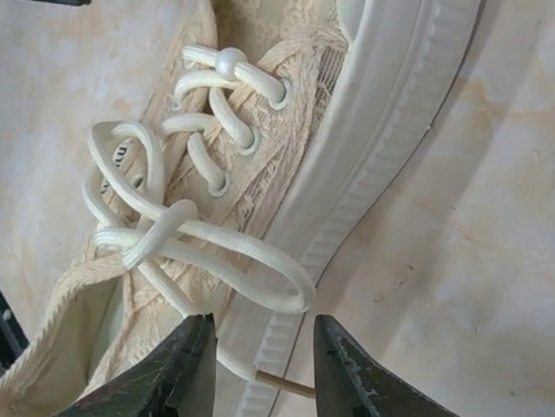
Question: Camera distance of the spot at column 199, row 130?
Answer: Maybe 17.8 centimetres.

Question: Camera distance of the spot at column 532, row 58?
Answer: Maybe 16.1 centimetres.

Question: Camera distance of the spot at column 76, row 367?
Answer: Maybe 21.5 centimetres.

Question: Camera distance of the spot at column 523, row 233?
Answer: Maybe 15.8 centimetres.

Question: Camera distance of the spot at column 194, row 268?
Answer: Maybe 16.9 centimetres.

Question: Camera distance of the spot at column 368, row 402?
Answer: Maybe 8.5 centimetres.

